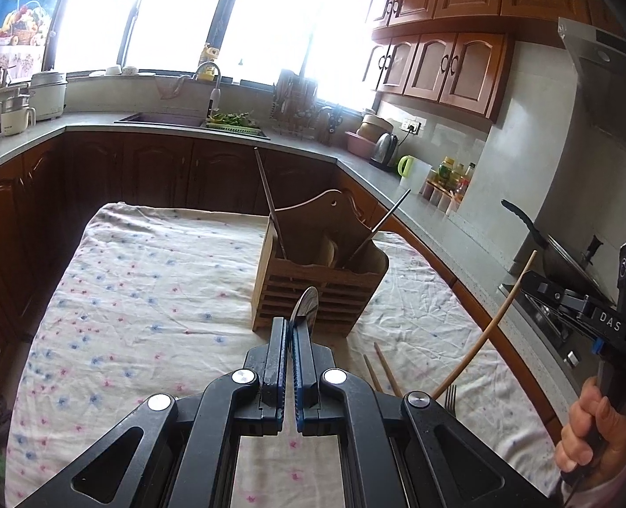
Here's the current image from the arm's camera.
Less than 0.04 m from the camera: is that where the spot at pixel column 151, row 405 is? Nope.
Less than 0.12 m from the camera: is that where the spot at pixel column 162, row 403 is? Yep.
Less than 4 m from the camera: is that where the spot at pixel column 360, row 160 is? Yep.
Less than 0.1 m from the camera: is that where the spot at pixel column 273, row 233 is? Nope.
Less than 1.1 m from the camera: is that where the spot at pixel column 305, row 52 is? Nope.
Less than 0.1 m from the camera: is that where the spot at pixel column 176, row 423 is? Yep.
